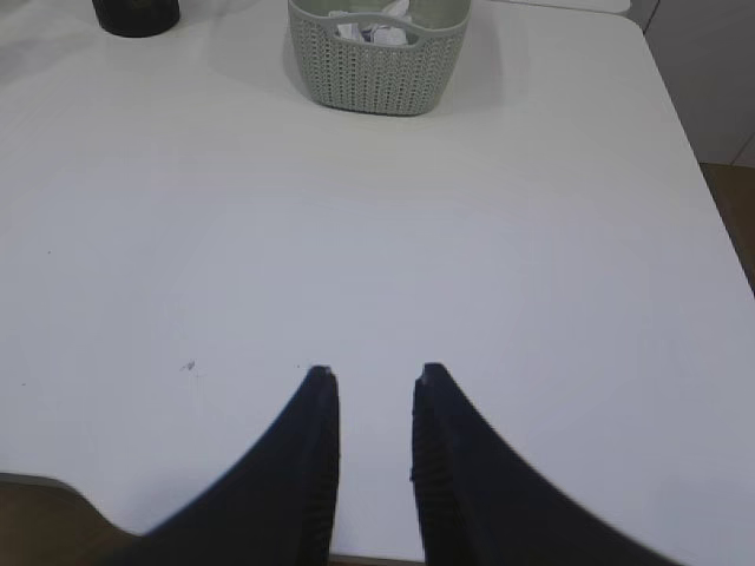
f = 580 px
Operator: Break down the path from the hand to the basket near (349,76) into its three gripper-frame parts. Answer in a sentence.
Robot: For the jaws to reach the basket, they need to travel 1.3 centimetres left, 1.3 centimetres up and 40.4 centimetres forward.
